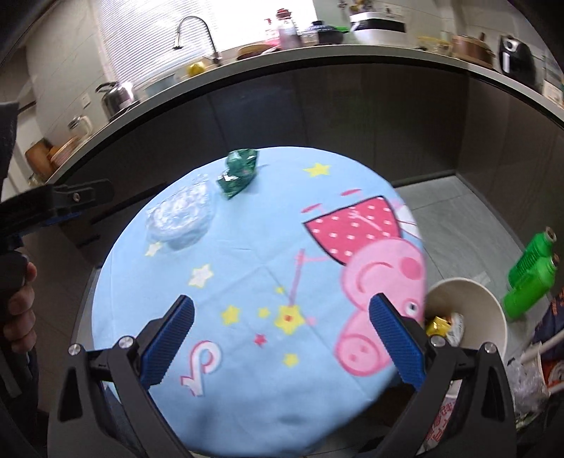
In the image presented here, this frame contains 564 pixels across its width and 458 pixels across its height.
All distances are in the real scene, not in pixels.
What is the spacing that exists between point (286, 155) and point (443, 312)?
0.468 metres

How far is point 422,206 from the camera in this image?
1001 millimetres

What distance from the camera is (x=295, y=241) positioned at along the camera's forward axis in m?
0.275

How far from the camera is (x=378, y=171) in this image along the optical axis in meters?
1.045

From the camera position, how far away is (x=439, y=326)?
28.7cm

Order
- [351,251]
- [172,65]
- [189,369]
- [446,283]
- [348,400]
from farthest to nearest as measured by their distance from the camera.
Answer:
1. [172,65]
2. [446,283]
3. [351,251]
4. [189,369]
5. [348,400]

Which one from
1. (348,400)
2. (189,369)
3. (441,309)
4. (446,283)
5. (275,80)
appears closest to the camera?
(348,400)

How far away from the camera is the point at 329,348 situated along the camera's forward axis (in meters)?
0.175

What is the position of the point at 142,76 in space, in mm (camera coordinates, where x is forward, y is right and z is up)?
(915, -927, 1047)

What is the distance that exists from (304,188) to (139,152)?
854mm

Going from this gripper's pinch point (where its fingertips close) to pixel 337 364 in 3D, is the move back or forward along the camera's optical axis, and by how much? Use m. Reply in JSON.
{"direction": "forward", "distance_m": 0.034}

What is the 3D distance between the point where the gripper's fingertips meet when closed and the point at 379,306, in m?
0.057

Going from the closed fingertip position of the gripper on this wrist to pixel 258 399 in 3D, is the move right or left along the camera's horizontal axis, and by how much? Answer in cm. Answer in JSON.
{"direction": "left", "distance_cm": 2.3}

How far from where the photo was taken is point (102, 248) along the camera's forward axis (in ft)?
3.636

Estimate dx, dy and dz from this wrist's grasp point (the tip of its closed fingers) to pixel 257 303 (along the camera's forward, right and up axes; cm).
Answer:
(9.7, -2.8, -3.9)

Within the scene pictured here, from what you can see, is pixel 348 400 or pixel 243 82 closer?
pixel 348 400

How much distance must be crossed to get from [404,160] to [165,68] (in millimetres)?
1567

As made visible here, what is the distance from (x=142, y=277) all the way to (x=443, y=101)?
4.603 feet

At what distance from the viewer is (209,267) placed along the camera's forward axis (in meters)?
0.277

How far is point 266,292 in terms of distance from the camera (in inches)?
9.18

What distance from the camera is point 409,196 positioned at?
3.524 ft

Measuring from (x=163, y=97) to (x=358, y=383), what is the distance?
3.223ft

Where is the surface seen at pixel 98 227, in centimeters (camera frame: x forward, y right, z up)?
(98.8, -114.5, 4.3)

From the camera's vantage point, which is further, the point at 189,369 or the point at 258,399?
the point at 189,369

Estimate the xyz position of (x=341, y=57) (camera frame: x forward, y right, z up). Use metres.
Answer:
(0.623, 0.233, 0.699)

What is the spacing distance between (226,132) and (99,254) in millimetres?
1266
